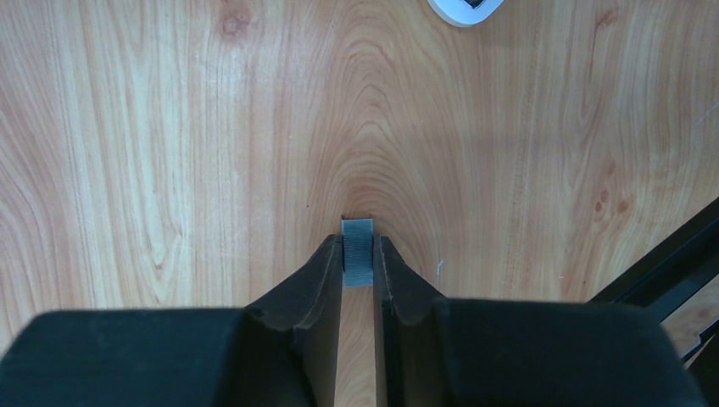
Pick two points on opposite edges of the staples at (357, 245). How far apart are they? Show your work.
Real size ≈ 2.8 cm
Edge pixels: (357, 219), (357, 287)
Size in the image = 287 - 219 = 68 px
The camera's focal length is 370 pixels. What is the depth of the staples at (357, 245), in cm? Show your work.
Distance = focal length · real size / size in the image = 370 · 2.8 / 68 = 15.2 cm
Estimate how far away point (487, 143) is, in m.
0.15
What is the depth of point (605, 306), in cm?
3.4
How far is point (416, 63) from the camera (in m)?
0.14
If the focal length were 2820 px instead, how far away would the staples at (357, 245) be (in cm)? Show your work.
Distance = focal length · real size / size in the image = 2820 · 2.8 / 68 = 116.1 cm
